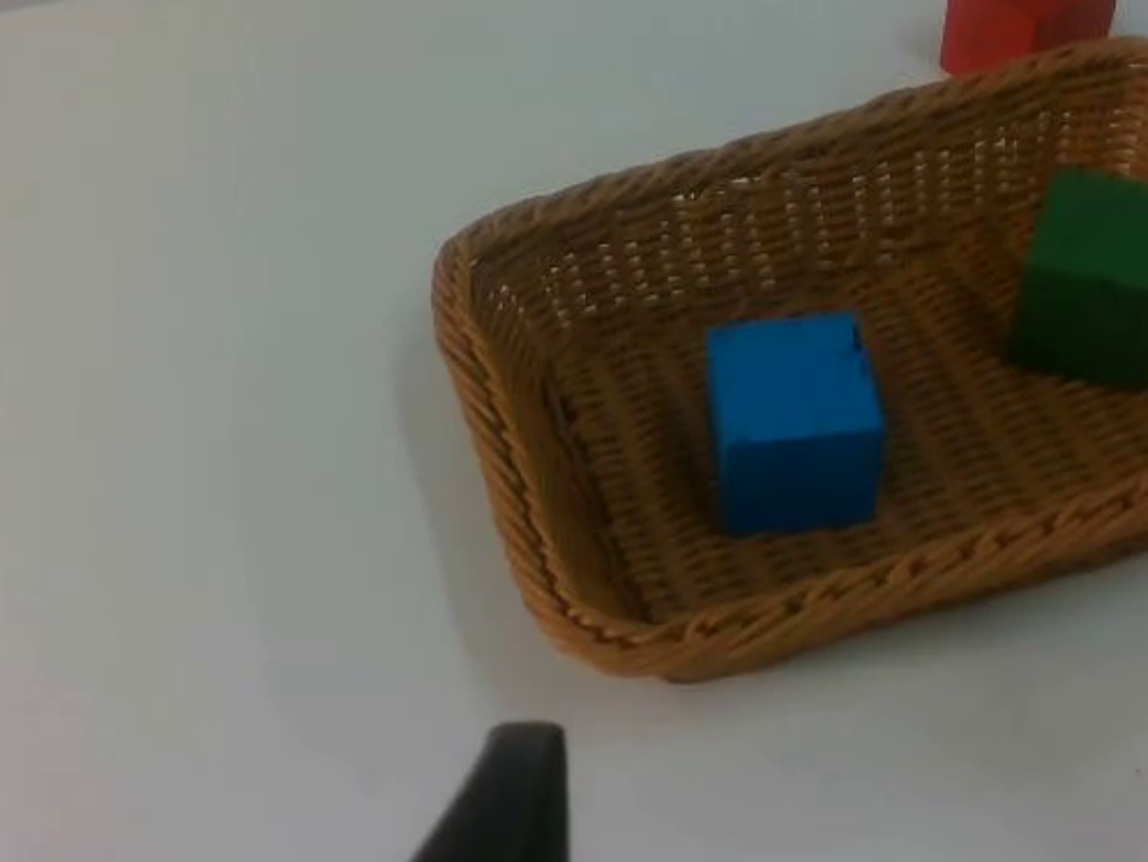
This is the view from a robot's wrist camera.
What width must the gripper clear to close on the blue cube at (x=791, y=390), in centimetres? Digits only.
5.1
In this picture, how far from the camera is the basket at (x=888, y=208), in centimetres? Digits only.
52.7
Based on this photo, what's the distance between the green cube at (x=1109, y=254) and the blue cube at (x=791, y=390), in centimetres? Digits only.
11.6
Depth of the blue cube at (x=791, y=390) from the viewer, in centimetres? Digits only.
43.6
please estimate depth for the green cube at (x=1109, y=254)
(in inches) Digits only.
18.0
